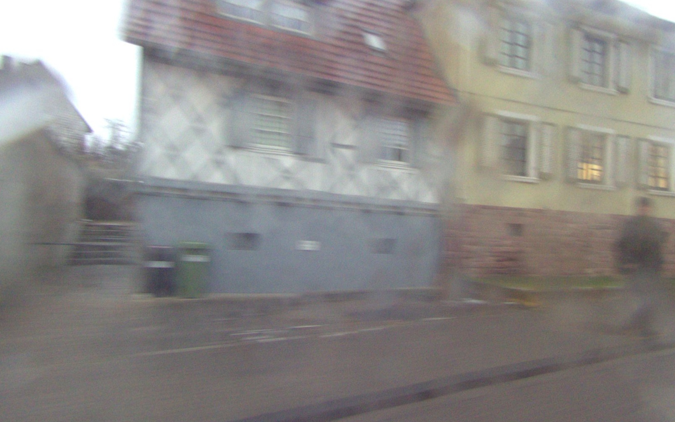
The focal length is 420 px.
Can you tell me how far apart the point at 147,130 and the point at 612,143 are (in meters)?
13.1

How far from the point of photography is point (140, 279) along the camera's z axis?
797cm

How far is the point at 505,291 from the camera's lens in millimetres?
8715

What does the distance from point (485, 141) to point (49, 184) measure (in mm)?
11264

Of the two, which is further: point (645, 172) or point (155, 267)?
point (645, 172)

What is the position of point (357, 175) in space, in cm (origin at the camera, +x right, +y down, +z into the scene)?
(46, -80, 979)

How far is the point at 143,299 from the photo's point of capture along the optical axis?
745 cm

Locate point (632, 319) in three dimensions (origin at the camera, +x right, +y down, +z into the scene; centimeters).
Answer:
(421, 150, 610)

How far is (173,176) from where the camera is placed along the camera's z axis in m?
8.16

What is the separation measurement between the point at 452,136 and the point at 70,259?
425 inches

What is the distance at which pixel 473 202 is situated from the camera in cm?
1106

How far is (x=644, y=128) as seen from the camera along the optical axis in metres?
13.8

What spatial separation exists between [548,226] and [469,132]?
11.8ft

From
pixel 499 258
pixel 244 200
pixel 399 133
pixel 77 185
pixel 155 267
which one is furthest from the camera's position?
pixel 77 185

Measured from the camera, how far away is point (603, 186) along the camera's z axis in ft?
42.5

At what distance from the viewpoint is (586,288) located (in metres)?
8.98

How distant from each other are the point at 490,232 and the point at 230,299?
7071mm

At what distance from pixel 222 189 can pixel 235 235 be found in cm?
103

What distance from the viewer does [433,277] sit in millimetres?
10627

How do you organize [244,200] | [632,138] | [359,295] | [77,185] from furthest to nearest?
[77,185] > [632,138] > [359,295] > [244,200]

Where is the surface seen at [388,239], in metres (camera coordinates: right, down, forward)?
(1.24, 0.67, 10.30)

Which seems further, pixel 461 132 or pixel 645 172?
pixel 645 172

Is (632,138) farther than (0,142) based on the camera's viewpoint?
Yes
